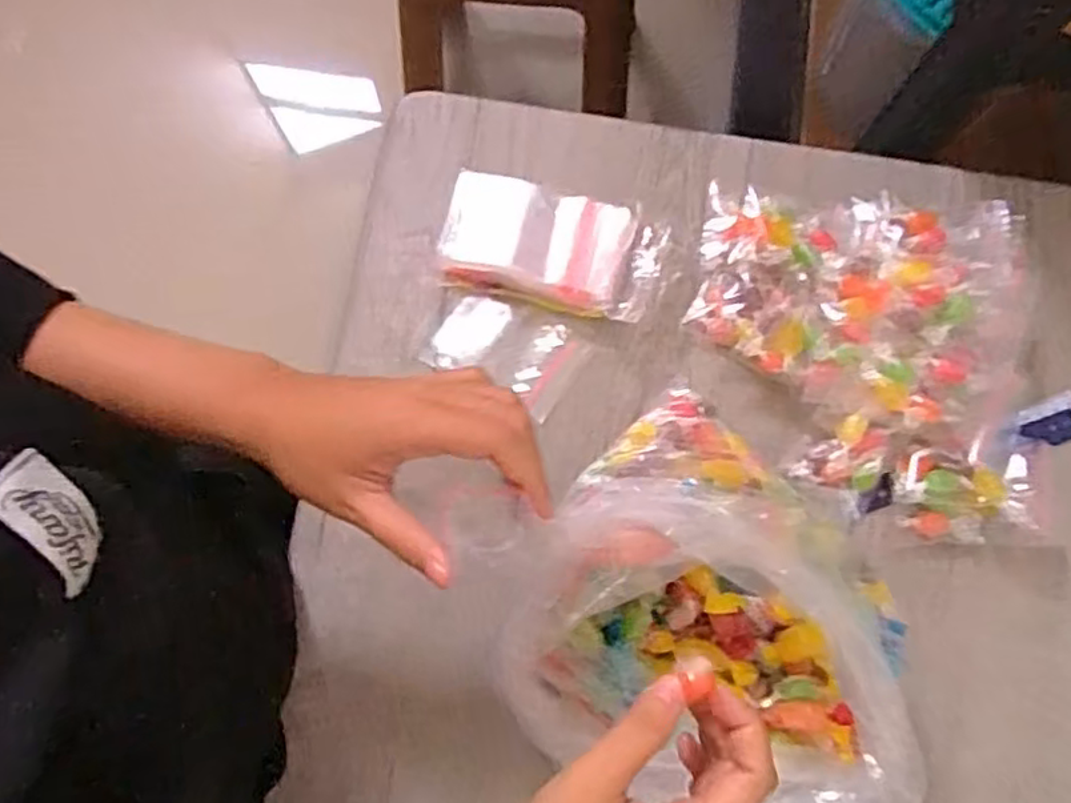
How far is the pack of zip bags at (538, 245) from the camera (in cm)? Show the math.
Opposite edges: (445, 219), (658, 276)
Real span: about 14.1 cm
Span in the image = sqrt((658 - 445)^2 + (276 - 219)^2) = 220 px
Focal length: about 800 px
Depth = focal length * real span / span in the image = 800 * 14.1 / 220 = 51.3 cm
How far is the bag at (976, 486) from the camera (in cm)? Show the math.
Opposite edges: (891, 491), (1037, 491)
Real span: about 8.7 cm
Span in the image = 1037 - 891 = 146 px
Depth = focal length * real span / span in the image = 800 * 8.7 / 146 = 47.7 cm
